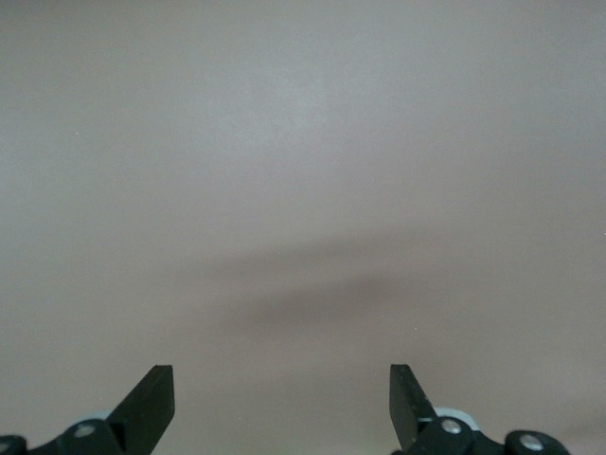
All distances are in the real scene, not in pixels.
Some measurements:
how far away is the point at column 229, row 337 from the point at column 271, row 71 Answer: ~42.7 centimetres
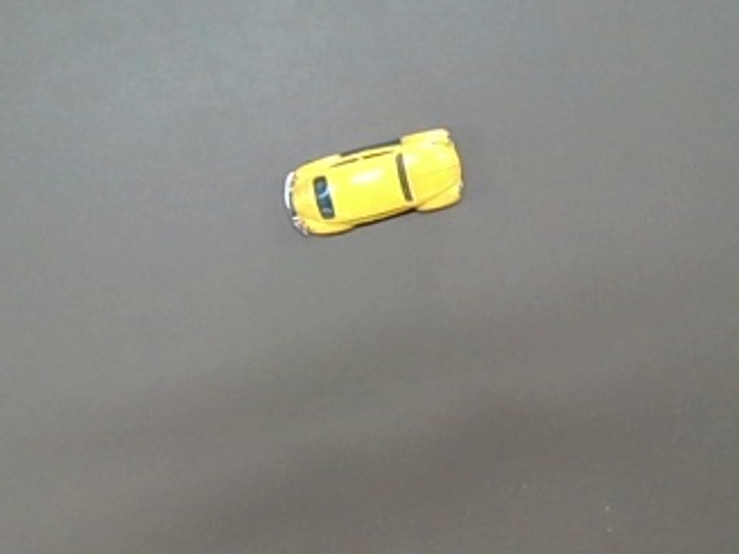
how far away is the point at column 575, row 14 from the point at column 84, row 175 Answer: ~32.1 centimetres
